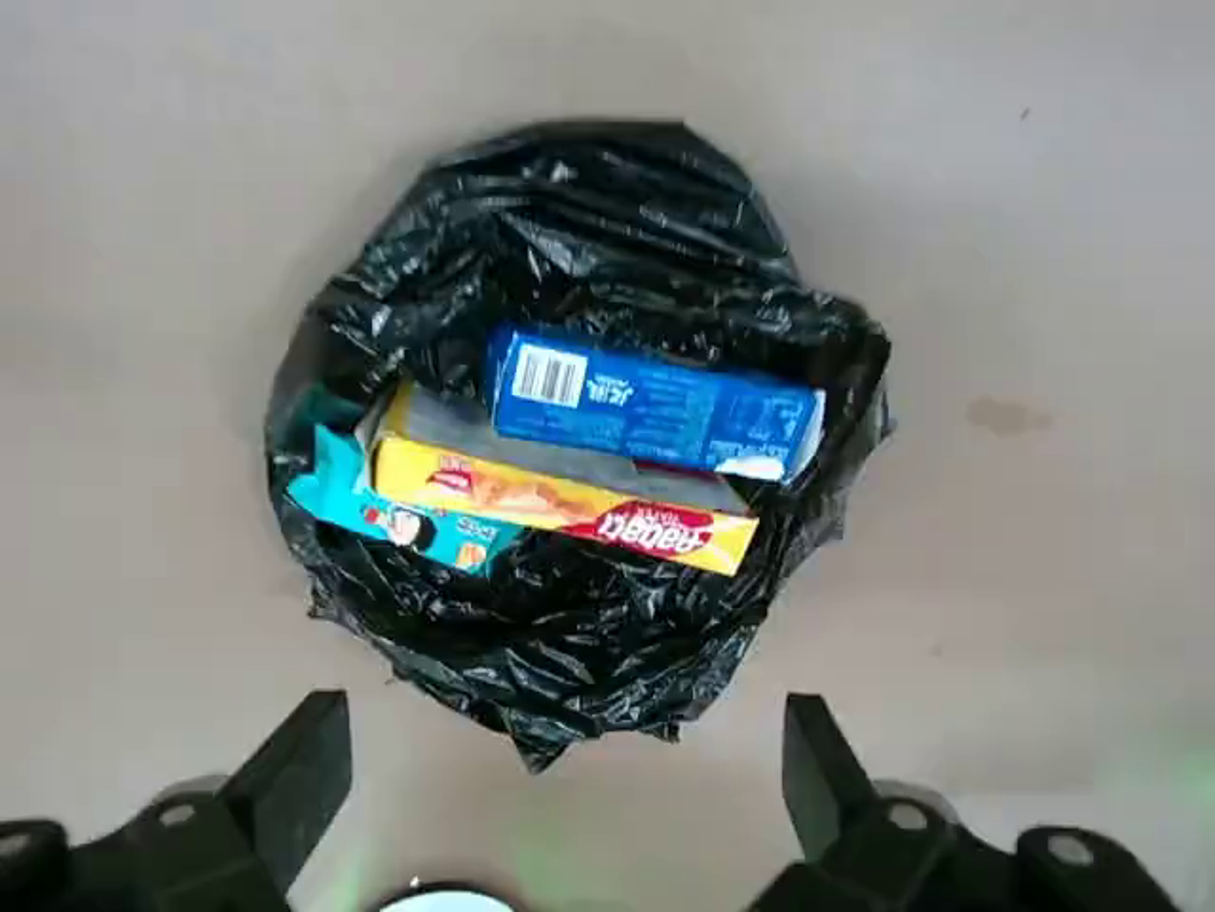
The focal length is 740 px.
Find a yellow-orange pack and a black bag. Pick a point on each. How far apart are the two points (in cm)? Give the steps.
Yellow-orange pack: at (441, 456), depth ≈ 35.2 cm
Black bag: at (627, 236), depth ≈ 38.2 cm
Gap across the image ≈ 14.5 cm
Depth gap = 38.2 − 35.2 = 3.0 cm
Distance = √(gap across the image² + depth gap²) = √(14.5² + 3.0²) = 14.8 cm
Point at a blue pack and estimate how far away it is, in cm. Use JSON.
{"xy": [559, 390], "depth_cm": 37.8}
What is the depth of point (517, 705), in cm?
47.3
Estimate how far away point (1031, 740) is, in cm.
67.3
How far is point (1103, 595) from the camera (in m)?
0.605
